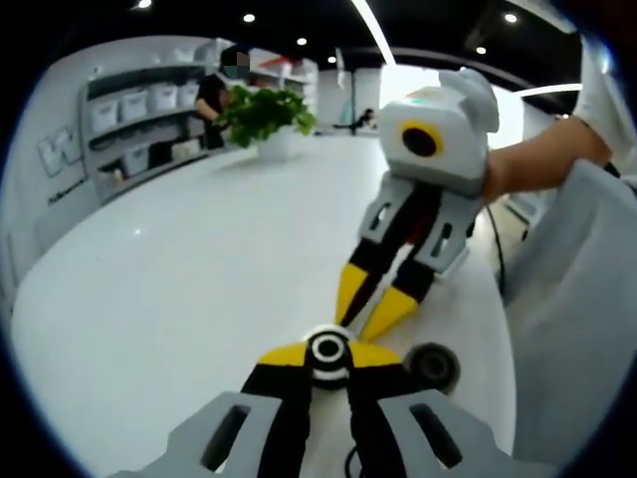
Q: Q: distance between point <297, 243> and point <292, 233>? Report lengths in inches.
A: 1.0 inches
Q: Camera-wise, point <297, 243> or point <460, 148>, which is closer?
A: Point <460, 148>
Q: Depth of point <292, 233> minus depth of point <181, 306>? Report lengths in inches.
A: 4.3 inches
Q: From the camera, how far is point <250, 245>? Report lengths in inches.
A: 10.0 inches
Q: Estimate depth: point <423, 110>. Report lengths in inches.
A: 3.6 inches
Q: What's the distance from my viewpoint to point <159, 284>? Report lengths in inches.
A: 7.5 inches
